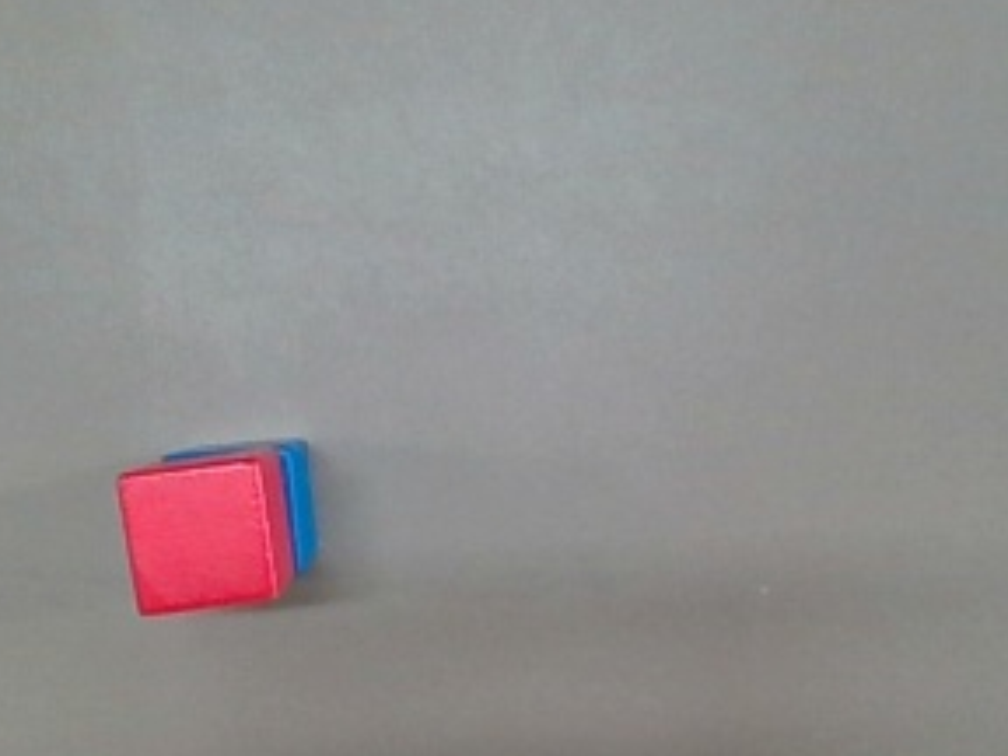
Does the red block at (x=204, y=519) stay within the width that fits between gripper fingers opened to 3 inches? Yes
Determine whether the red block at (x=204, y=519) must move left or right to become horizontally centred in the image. Right
